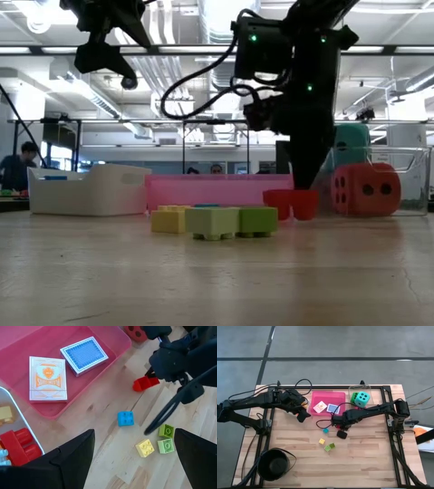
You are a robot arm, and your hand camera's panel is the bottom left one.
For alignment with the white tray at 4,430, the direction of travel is left.
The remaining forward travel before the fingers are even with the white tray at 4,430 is 0.127 metres.
